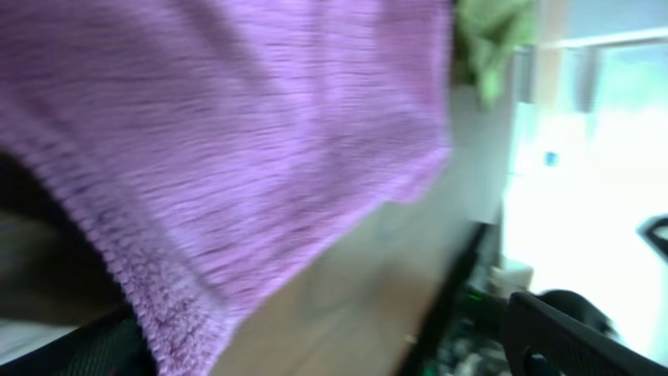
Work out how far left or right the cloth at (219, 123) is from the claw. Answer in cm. Left by 4.7 centimetres
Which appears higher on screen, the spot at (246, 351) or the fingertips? The fingertips
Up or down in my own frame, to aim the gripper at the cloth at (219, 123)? Up
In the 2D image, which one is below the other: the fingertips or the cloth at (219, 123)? The fingertips
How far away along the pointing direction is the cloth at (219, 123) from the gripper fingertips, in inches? 2.6 inches
